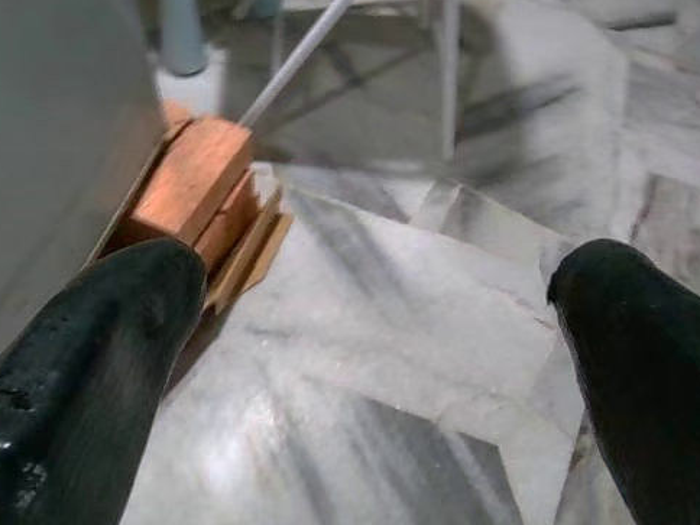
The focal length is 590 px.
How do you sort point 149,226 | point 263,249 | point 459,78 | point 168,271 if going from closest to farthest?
point 168,271 < point 149,226 < point 263,249 < point 459,78

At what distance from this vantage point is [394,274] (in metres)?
0.936

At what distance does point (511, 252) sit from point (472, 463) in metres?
0.352

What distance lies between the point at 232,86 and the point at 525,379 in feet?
2.471

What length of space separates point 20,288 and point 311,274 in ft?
1.488

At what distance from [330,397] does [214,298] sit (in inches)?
8.33

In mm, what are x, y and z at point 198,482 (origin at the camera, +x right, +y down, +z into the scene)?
(-194, 281, 754)

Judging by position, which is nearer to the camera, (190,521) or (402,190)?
(190,521)

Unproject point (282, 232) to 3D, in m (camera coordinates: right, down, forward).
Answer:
(-0.110, -0.050, 0.953)

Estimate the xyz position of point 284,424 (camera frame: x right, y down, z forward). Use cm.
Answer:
(-9.0, 21.9, 80.2)

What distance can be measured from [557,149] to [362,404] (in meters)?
0.633

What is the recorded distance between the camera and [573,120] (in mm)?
1176

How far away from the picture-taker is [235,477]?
762 millimetres

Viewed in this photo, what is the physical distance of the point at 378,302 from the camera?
907 millimetres

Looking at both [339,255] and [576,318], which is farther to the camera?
[339,255]

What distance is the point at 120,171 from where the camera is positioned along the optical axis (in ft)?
2.216

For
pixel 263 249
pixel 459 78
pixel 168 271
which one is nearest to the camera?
pixel 168 271

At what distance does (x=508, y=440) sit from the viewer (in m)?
0.824

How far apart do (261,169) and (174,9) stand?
0.337 metres

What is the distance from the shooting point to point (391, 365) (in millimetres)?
860

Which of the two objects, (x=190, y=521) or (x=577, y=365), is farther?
(x=190, y=521)

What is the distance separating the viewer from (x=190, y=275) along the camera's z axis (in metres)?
0.100

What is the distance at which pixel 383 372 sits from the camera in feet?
2.801
